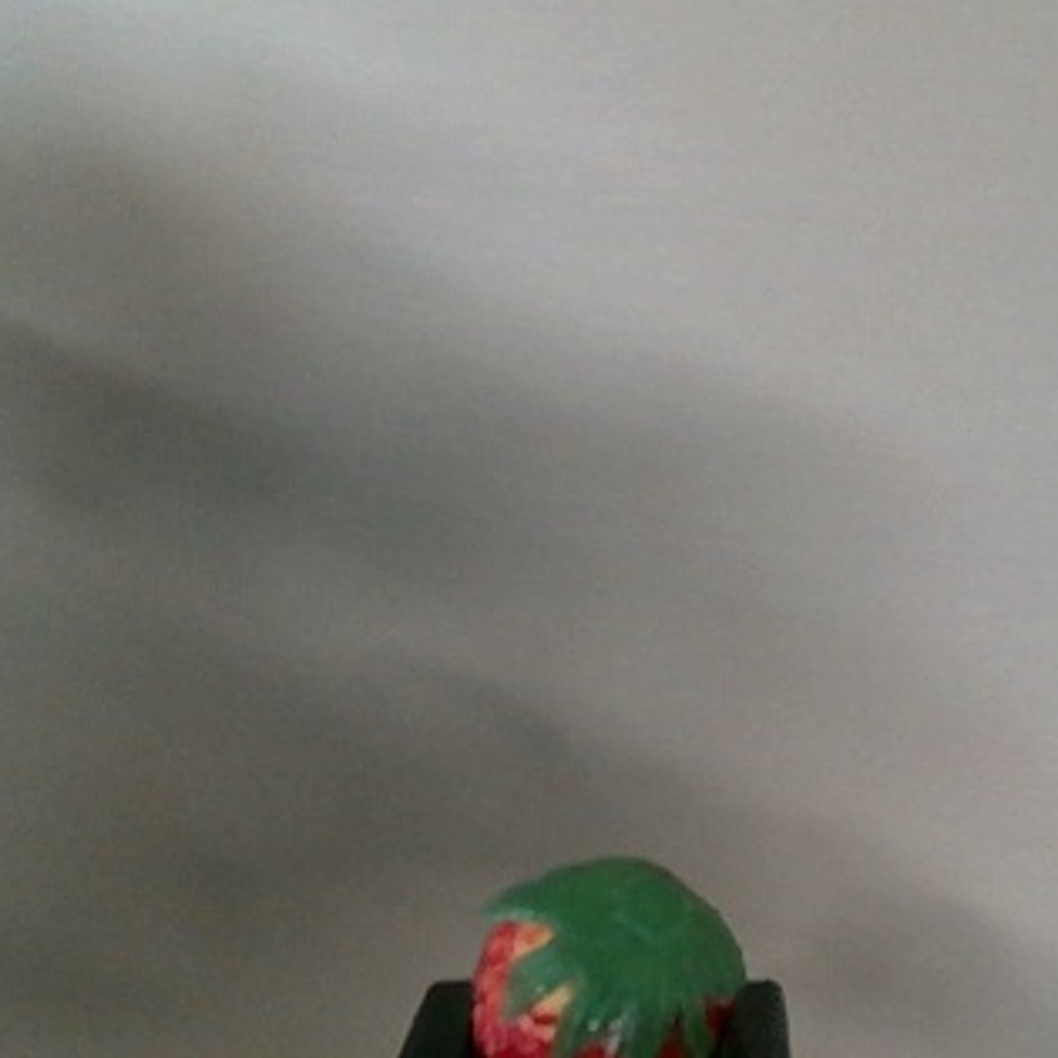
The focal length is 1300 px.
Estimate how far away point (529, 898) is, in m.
0.154
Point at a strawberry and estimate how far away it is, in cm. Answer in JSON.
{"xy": [609, 975], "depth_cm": 14.2}
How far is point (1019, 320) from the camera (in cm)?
21.9
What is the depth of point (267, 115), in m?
0.247
